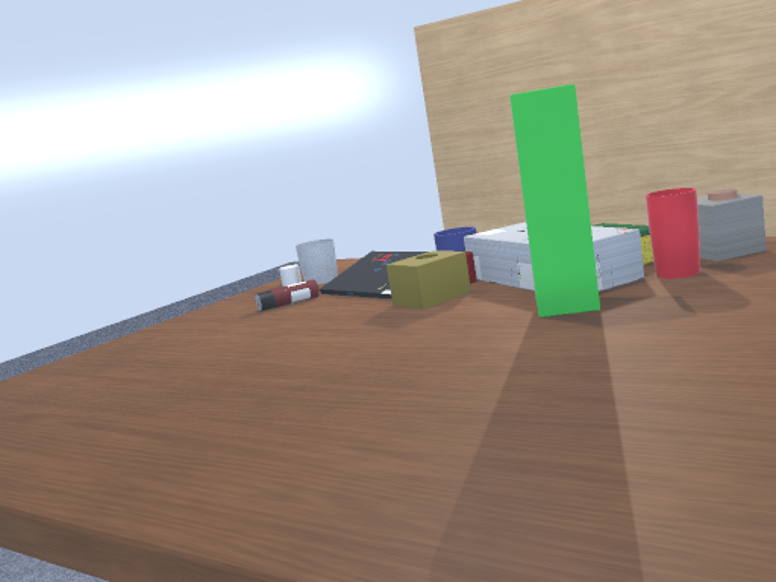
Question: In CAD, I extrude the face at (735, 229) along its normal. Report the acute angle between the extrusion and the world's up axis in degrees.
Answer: 90 deg

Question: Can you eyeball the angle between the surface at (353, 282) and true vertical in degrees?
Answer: 73 deg

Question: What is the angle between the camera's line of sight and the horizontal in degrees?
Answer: 11 deg

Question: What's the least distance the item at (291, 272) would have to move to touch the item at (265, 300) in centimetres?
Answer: 10 centimetres

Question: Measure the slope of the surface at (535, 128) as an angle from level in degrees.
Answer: 90 deg

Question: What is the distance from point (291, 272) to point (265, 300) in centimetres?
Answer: 14 centimetres

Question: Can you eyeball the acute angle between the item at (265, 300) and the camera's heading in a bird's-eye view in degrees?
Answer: 65 deg

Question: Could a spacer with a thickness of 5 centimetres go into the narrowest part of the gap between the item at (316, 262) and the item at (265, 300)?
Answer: yes

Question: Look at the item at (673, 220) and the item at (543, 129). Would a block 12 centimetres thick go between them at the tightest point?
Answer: no

